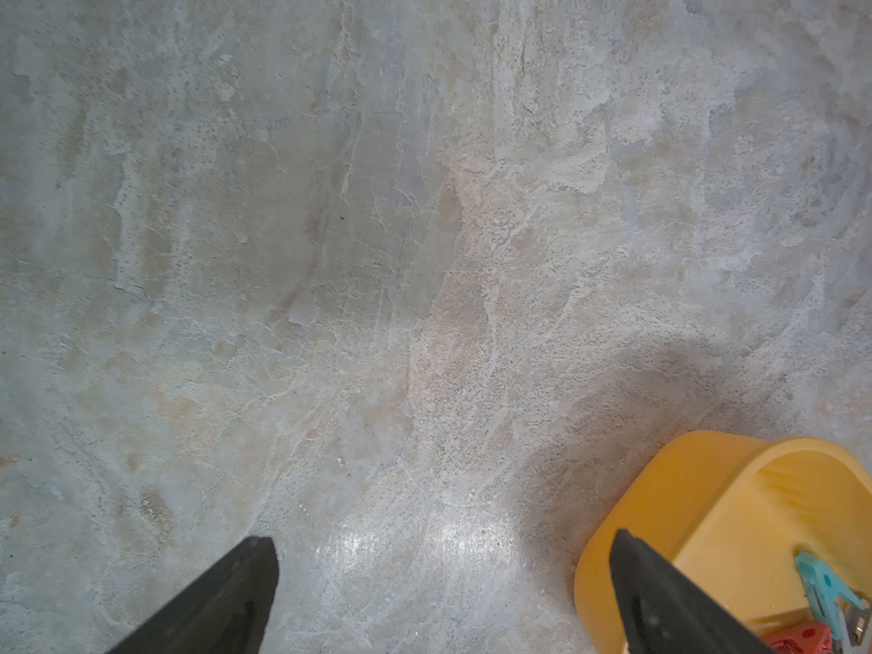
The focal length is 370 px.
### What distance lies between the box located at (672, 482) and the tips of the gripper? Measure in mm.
155 millimeters.

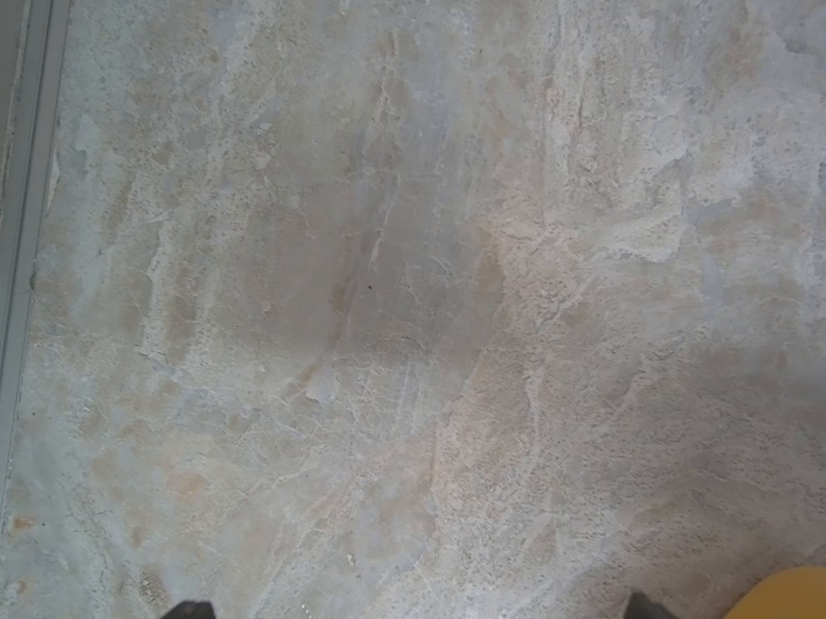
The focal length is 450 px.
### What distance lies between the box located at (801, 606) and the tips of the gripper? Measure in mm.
177 millimeters.

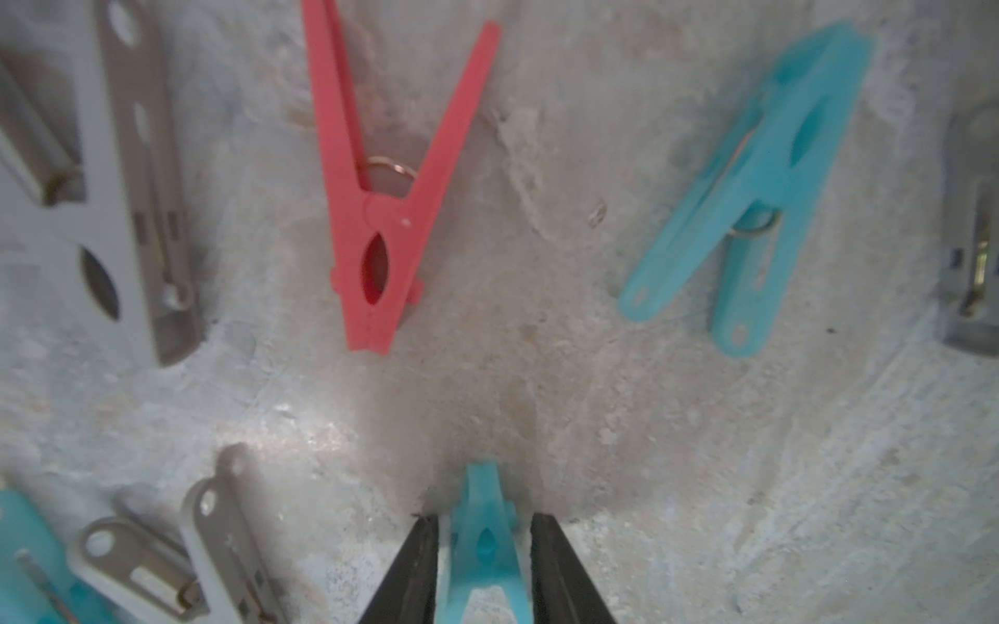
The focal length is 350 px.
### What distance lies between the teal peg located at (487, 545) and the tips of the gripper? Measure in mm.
11 millimeters.

